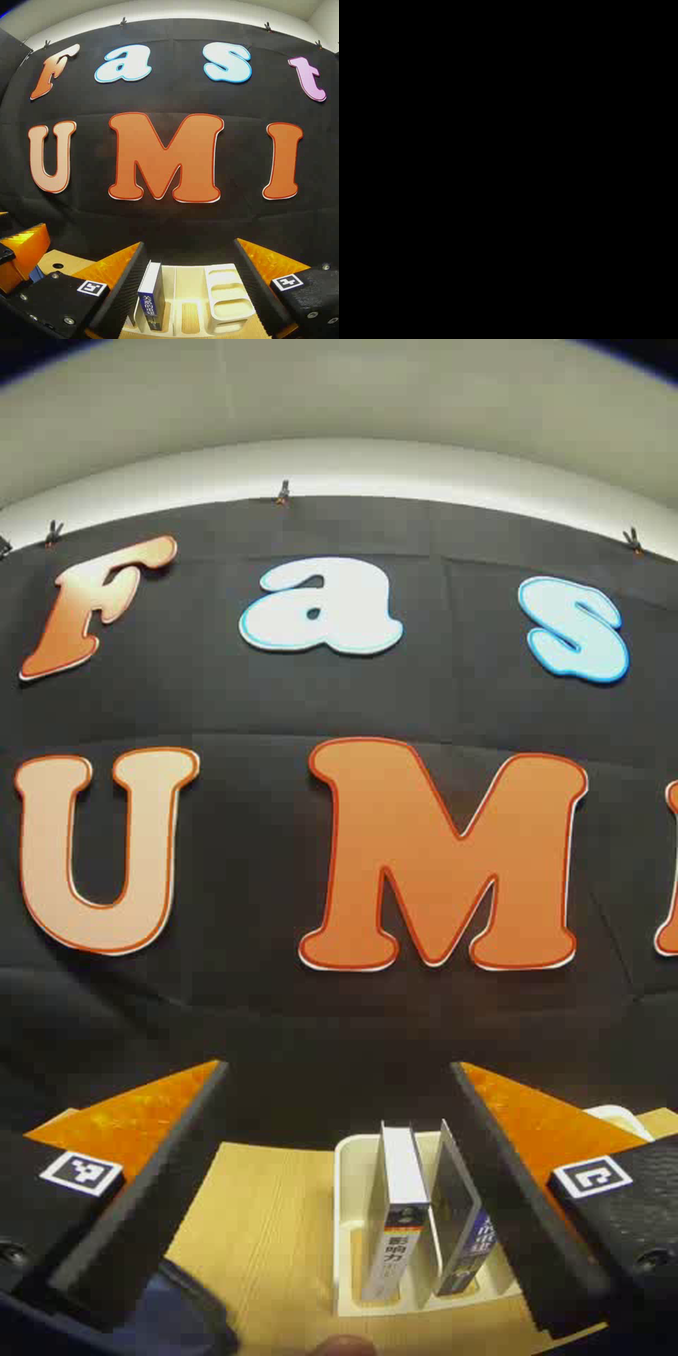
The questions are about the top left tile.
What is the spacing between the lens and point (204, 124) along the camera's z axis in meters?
0.486

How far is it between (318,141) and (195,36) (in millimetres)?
697

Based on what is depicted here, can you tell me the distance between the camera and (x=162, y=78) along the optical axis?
521 millimetres

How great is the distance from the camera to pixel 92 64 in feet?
1.786

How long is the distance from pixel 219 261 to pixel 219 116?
56.9cm

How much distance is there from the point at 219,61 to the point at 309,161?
0.531 meters

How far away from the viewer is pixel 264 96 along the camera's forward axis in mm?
488

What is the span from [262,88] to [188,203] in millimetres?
516

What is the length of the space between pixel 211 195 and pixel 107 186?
325mm

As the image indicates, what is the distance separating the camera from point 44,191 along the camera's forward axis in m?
0.556

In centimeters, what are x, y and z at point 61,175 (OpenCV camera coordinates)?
(-38.6, 2.4, 54.2)

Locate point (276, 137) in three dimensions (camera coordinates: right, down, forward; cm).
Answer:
(34.0, -11.4, 47.8)

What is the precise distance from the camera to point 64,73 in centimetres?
53.3

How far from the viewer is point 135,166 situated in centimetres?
51.4

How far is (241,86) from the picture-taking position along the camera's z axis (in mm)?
496

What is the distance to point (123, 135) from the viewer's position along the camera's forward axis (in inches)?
20.01

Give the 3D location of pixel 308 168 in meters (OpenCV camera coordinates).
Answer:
(0.488, -0.001, 0.476)

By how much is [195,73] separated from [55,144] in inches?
22.56
